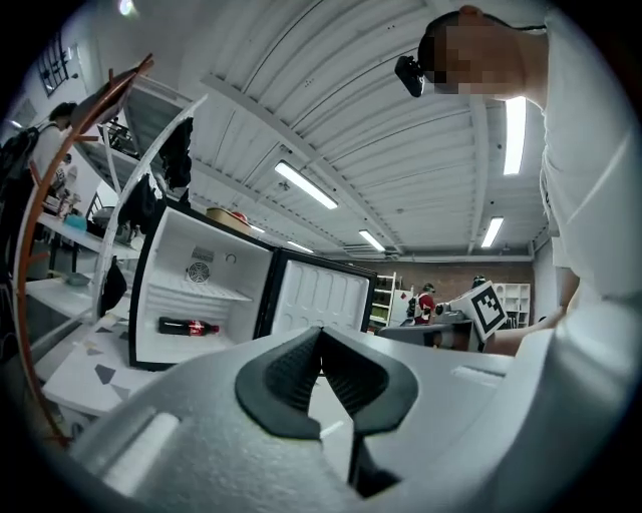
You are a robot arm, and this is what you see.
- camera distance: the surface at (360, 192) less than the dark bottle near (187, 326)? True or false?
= false
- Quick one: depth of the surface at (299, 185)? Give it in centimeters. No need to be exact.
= 219
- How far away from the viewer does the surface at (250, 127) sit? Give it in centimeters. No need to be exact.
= 162
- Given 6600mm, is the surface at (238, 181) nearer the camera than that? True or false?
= true
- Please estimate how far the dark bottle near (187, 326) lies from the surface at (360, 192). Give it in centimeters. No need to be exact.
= 288
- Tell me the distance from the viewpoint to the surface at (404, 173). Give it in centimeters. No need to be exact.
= 192
